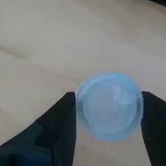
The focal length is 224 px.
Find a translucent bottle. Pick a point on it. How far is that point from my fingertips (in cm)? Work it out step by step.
Where the fingertips would meet: pixel (109, 106), depth ≈ 10.9 cm
Translucent bottle: pixel (108, 107), depth ≈ 10.4 cm
Forward = object depth − fingertip depth = 10.4 − 10.9 = -0.5 cm
Right of the fingertips ≈ -0.1 cm
Down from the fingertips ≈ 0.0 cm
Straight-line distance = √(forward² + right² + down²) = √((-0.5)² + (-0.1)² + 0.0²) = 0.5 cm
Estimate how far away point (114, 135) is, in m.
0.102
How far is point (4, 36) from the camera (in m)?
0.202
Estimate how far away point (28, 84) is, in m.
0.194
